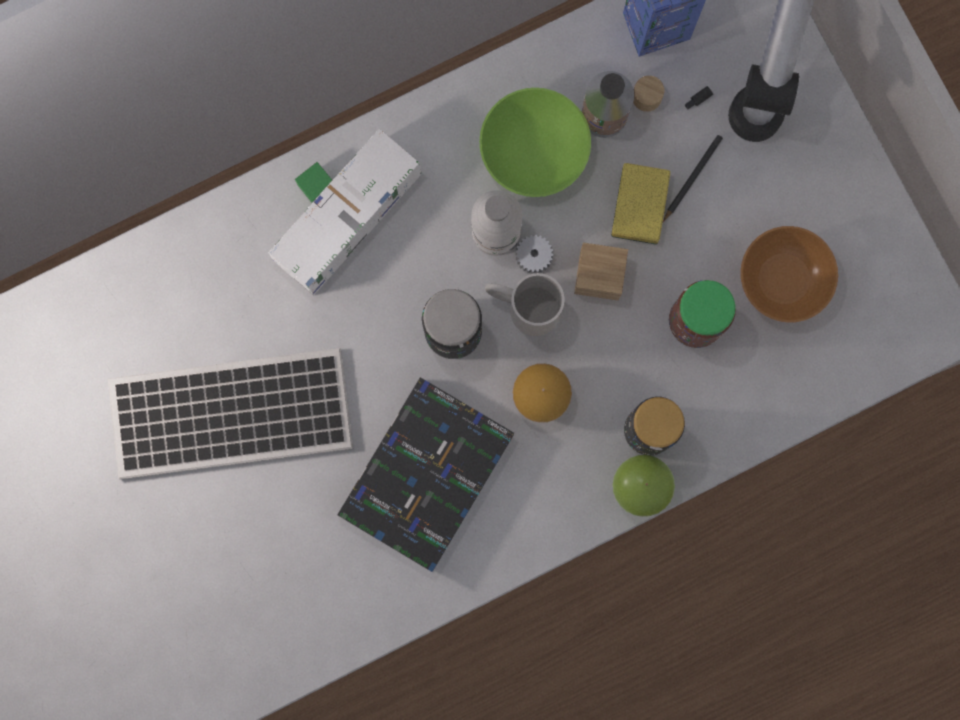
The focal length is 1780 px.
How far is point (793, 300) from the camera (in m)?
2.31
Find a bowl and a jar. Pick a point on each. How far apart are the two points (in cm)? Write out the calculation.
Bowl: at (789, 274), depth ≈ 231.1 cm
Jar: at (452, 323), depth ≈ 217.0 cm
Gap in the image plane ≈ 44.0 cm
Depth gap = 231.1 - 217.0 = 14.1 cm
Distance = √(gap in the image plane² + depth gap²) = √(44.0² + 14.1²) = 46.2 cm
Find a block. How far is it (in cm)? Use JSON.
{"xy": [313, 181], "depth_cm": 229.1}
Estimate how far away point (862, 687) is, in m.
3.13
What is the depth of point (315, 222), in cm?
225.6
